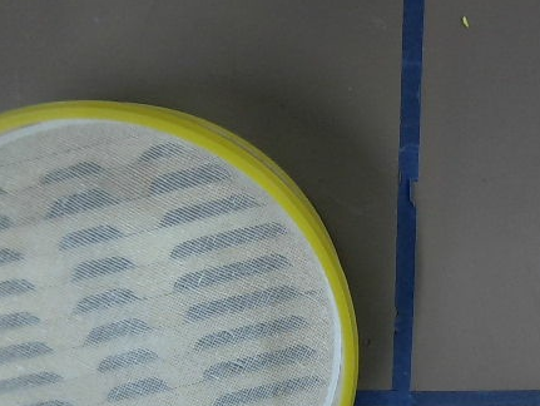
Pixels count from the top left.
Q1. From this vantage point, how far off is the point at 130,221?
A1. That's 0.272 meters.

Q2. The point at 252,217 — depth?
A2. Close to 0.268 meters.

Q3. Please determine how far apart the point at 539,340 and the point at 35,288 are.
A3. Around 0.256 meters.

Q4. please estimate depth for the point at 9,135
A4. 0.255 meters.

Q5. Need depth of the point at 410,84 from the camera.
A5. That's 0.285 meters.

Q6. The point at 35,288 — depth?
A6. 0.277 meters from the camera.

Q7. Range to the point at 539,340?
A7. Approximately 0.298 meters.

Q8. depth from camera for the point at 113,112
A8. The depth is 0.233 meters.

